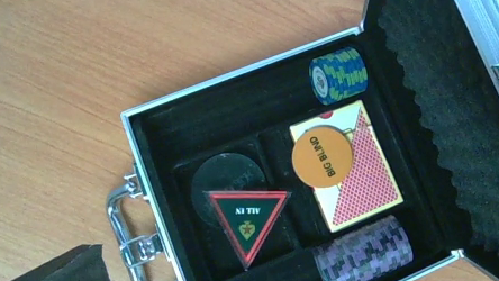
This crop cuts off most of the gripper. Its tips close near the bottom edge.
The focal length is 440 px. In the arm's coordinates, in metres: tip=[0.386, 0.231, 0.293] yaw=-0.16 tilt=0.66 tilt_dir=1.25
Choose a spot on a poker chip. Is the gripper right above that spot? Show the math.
Poker chip: pixel (337, 73)
Going straight down, the gripper lands at: (275, 220)
Offset right in the image ≈ 0.045 m
Offset up in the image ≈ 0.116 m
Image right, in the arm's axes = (cos(yaw), sin(yaw)) = (cos(-0.16), sin(-0.16)) = (0.987, -0.159)
Image up, in the arm's axes = (-sin(yaw), cos(yaw)) = (0.159, 0.987)
Move = offset right × image right + offset up × image up = 0.045 × (0.987, -0.159) + 0.116 × (0.159, 0.987) = (0.063, 0.107) m
Target = tip + move = (0.386, 0.231) + (0.063, 0.107) = (0.449, 0.338) m
Distance to move = √(0.063² + 0.107²) = 0.124 m
Lined up (within 0.02 m)? 0.124 ≥ 0.02, so no
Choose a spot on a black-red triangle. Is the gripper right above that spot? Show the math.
Black-red triangle: pixel (247, 214)
Going straight down, the gripper lands at: (275, 220)
Offset right in the image ≈ -0.022 m
Offset up in the image ≈ 0.005 m
Image right, in the arm's axes = (cos(yaw), sin(yaw)) = (cos(-0.16), sin(-0.16)) = (0.987, -0.159)
Image up, in the arm's axes = (-sin(yaw), cos(yaw)) = (0.159, 0.987)
Move = offset right × image right + offset up × image up = -0.022 × (0.987, -0.159) + 0.005 × (0.159, 0.987) = (-0.021, 0.008) m
Target = tip + move = (0.386, 0.231) + (-0.021, 0.008) = (0.365, 0.239) m
Distance to move = √((-0.021)² + 0.008²) = 0.022 m
Lined up (within 0.02 m)? 0.022 ≥ 0.02, so no
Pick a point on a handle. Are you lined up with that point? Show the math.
Handle: pixel (137, 251)
Going straight down, the gripper lands at: (275, 220)
Offset right in the image ≈ -0.105 m
Offset up in the image ≈ -0.025 m
Image right, in the arm's axes = (cos(yaw), sin(yaw)) = (cos(-0.16), sin(-0.16)) = (0.987, -0.159)
Image up, in the arm's axes = (-sin(yaw), cos(yaw)) = (0.159, 0.987)
Move = offset right × image right + offset up × image up = -0.105 × (0.987, -0.159) + (-0.025) × (0.159, 0.987) = (-0.108, -0.008) m
Target = tip + move = (0.386, 0.231) + (-0.108, -0.008) = (0.278, 0.223) m
Distance to move = √((-0.108)² + (-0.008)²) = 0.108 m
Lined up (within 0.02 m)? 0.108 ≥ 0.02, so no
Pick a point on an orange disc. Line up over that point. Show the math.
Orange disc: pixel (323, 157)
Going straight down, the gripper lands at: (275, 220)
Offset right in the image ≈ 0.037 m
Offset up in the image ≈ 0.049 m
Image right, in the arm's axes = (cos(yaw), sin(yaw)) = (cos(-0.16), sin(-0.16)) = (0.987, -0.159)
Image up, in the arm's axes = (-sin(yaw), cos(yaw)) = (0.159, 0.987)
Move = offset right × image right + offset up × image up = 0.037 × (0.987, -0.159) + 0.049 × (0.159, 0.987) = (0.044, 0.042) m
Target = tip + move = (0.386, 0.231) + (0.044, 0.042) = (0.430, 0.273) m
Distance to move = √(0.044² + 0.042²) = 0.061 m
Lined up before the move (within 0.02 m)? 0.061 ≥ 0.02, so no
